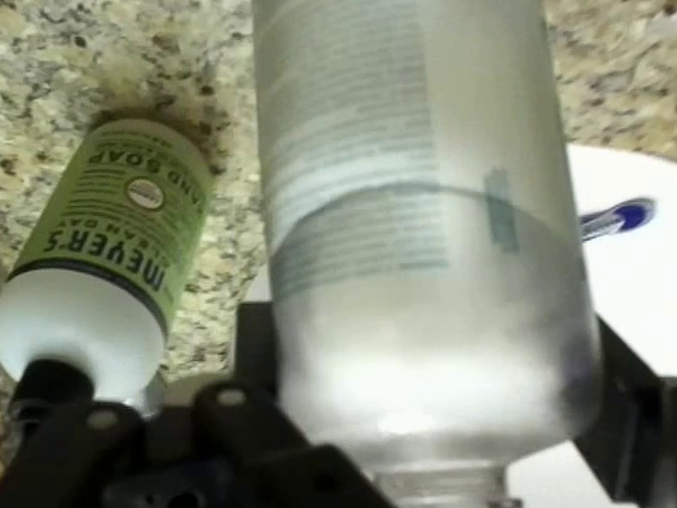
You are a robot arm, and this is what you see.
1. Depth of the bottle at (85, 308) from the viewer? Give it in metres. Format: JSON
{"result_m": 0.290}
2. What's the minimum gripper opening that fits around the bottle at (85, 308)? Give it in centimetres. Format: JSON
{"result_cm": 6.1}
